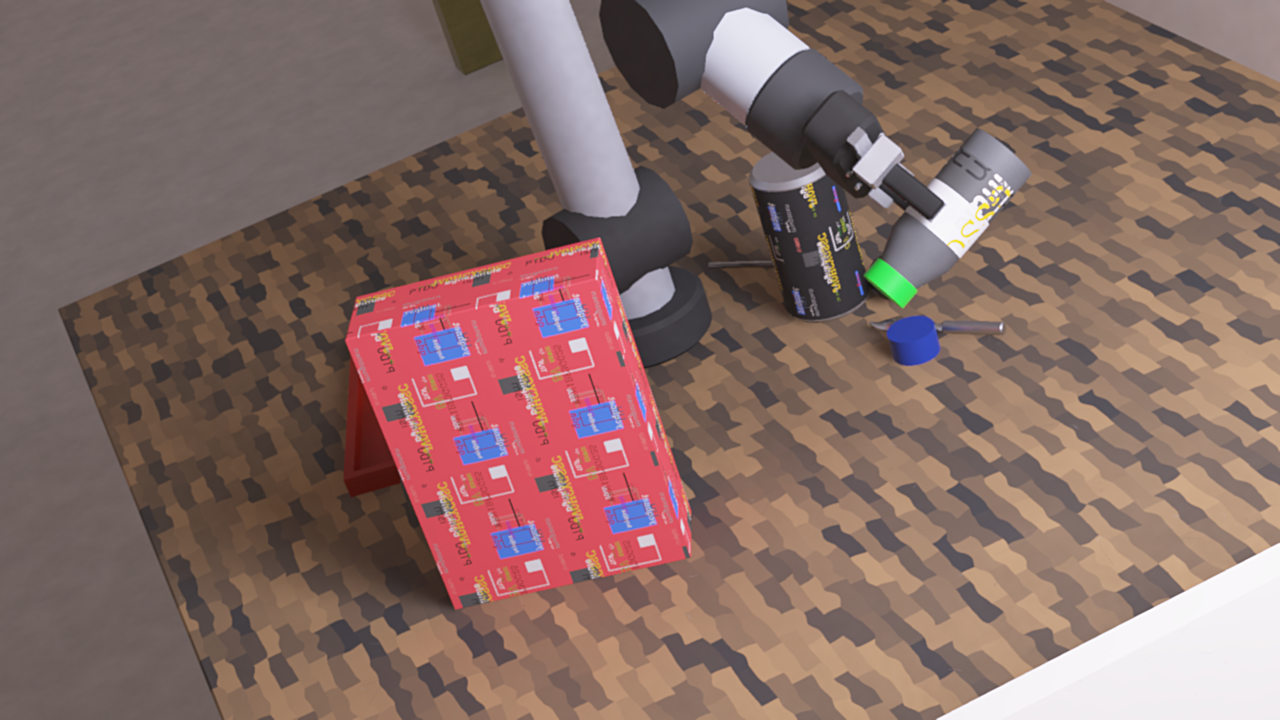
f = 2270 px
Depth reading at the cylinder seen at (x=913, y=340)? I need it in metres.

Somewhere near 1.61 metres.

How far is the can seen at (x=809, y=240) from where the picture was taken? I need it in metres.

Approximately 1.66 metres.

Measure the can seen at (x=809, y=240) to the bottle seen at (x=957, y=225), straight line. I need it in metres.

The distance is about 0.37 metres.

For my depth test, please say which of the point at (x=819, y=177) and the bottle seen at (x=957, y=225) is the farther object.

That's the point at (x=819, y=177).

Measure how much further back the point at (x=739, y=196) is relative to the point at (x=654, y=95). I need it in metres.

0.55 metres farther.

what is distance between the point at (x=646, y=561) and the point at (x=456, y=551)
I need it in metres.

Roughly 0.13 metres in a straight line.

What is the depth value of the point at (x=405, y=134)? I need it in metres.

That's 4.07 metres.

